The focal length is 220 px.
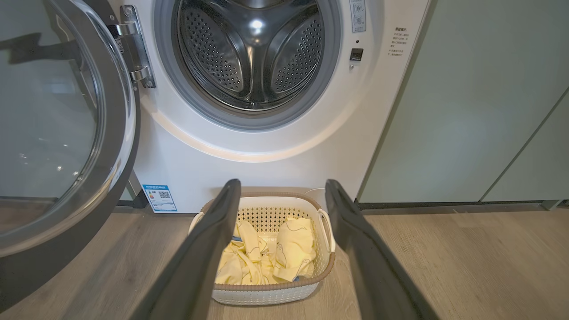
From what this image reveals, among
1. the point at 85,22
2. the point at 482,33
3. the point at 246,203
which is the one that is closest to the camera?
the point at 85,22

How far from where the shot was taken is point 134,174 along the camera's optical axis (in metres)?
0.560

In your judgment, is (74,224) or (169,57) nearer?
(74,224)

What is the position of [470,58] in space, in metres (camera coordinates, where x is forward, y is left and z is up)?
(0.408, -0.364, 0.190)

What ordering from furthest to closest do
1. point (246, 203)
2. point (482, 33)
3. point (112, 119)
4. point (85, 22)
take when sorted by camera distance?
point (246, 203) > point (482, 33) > point (112, 119) > point (85, 22)

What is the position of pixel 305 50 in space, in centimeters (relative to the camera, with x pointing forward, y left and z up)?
(41.7, -4.0, 20.3)

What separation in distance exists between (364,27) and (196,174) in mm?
492

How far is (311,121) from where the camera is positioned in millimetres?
494

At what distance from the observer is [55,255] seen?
211 mm

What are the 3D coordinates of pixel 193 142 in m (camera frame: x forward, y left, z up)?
(0.506, 0.211, 0.031)

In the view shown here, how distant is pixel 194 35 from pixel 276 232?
1.652ft

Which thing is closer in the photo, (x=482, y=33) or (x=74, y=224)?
(x=74, y=224)

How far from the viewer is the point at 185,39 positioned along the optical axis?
0.402 meters

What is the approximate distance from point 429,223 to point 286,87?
0.656 metres

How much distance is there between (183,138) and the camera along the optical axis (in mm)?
496

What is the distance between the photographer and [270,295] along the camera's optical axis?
0.416 m

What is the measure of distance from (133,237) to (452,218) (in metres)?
1.029

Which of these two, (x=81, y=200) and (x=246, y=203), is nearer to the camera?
(x=81, y=200)

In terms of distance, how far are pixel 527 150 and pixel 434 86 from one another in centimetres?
41.0

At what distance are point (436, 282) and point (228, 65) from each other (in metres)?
0.739

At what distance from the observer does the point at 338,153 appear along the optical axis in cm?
53.4

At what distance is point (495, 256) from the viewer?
2.054 feet

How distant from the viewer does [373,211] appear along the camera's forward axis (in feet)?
2.441
